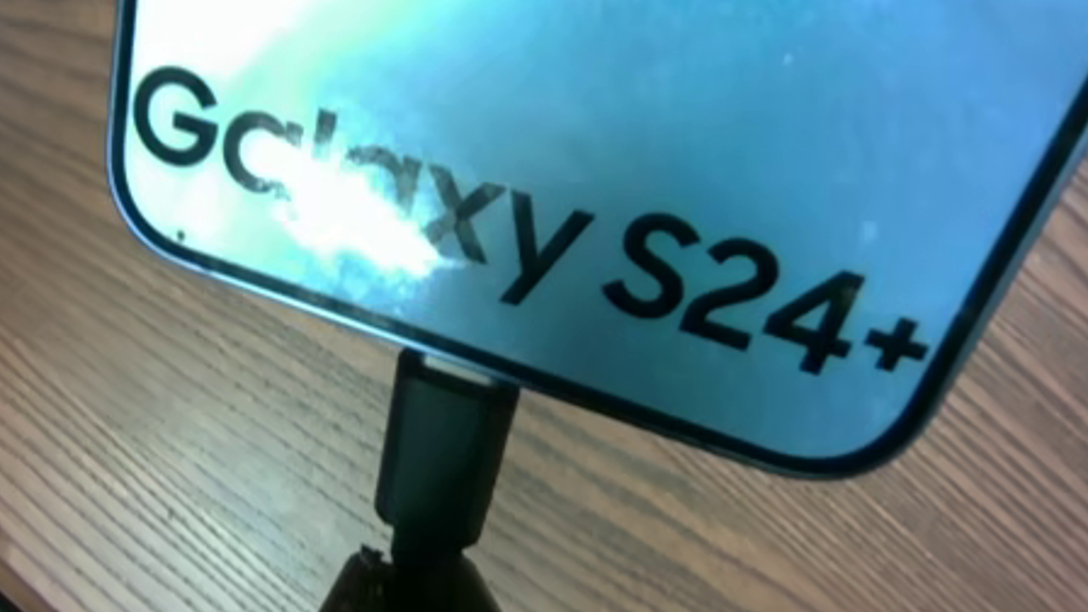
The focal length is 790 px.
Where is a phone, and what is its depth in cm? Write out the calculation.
Location: (681, 69)
Edges: (110, 174), (1072, 174)
Size in pixels = 1072 - 110 = 962 px
Real size ≈ 7.9 cm
Distance = focal length · real size / size in pixels = 790 · 7.9 / 962 = 6.5 cm
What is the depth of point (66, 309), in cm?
28.1
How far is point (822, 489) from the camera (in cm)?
24.4
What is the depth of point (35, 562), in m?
0.296
